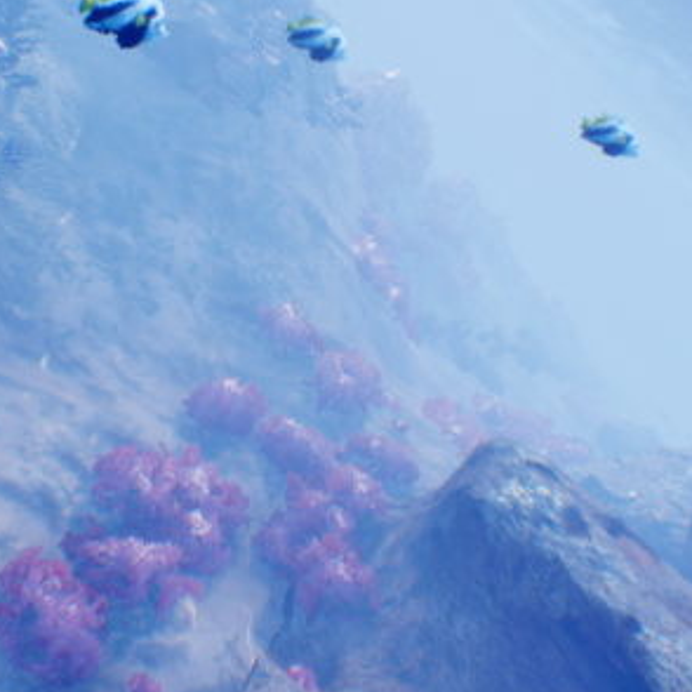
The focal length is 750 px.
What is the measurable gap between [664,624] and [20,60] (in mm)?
13451

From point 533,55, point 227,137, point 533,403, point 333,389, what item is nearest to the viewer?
point 333,389

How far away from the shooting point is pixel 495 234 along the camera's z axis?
38.2m

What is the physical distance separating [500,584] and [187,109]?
1244cm

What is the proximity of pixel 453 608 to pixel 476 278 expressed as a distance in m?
21.9

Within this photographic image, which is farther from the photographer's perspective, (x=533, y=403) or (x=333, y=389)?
(x=533, y=403)

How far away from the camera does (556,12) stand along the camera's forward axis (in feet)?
133

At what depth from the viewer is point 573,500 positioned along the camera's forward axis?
34.0 ft

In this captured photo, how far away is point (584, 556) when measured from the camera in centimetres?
953

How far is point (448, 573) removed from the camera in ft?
34.5

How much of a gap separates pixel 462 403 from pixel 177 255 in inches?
424

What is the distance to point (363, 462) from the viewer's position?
14.4m

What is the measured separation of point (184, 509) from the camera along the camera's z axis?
34.2ft

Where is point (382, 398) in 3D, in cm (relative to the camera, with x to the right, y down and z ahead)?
(64, 91, 1610)

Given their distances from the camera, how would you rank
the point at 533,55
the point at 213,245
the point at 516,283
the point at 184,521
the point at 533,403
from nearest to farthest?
the point at 184,521 < the point at 213,245 < the point at 533,403 < the point at 516,283 < the point at 533,55

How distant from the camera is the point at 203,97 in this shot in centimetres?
1758

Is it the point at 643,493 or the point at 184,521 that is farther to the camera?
the point at 643,493

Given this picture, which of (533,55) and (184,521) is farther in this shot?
(533,55)

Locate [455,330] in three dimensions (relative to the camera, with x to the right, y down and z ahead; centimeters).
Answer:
(379, -84, 2847)

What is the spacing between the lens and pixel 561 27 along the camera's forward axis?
42928mm

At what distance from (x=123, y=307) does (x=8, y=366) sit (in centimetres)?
291

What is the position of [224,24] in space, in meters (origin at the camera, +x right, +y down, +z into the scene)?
(-3.09, -8.23, 17.85)

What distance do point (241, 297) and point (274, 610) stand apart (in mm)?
6979
